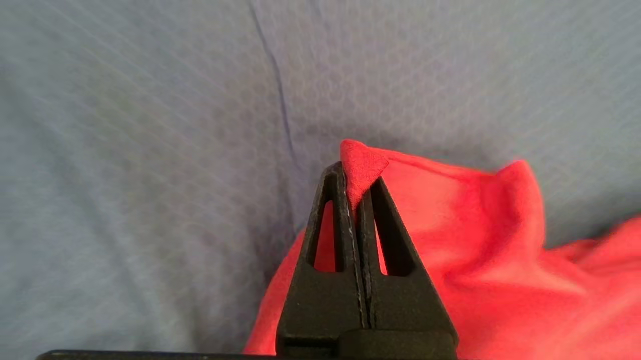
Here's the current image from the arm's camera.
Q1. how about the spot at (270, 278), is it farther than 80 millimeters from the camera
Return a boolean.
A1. true

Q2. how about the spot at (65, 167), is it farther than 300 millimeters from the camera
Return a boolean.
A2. false

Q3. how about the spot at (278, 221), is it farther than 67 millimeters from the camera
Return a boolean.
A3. true

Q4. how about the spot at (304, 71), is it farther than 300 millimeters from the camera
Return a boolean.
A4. false

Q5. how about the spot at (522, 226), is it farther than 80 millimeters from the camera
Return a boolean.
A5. true

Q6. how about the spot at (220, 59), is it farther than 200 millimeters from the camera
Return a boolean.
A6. false

